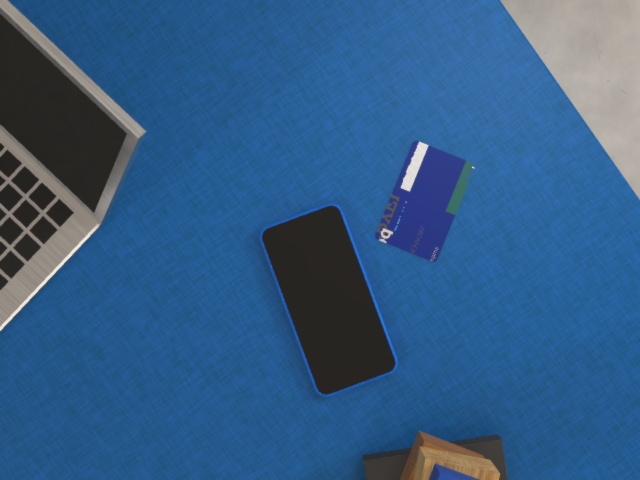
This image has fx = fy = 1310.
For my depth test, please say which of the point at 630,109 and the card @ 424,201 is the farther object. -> the point at 630,109
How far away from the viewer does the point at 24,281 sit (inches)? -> 41 inches
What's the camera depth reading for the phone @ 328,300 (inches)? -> 41 inches
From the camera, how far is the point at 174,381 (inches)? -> 42 inches
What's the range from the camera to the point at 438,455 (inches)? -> 37 inches
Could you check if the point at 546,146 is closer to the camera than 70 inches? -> yep
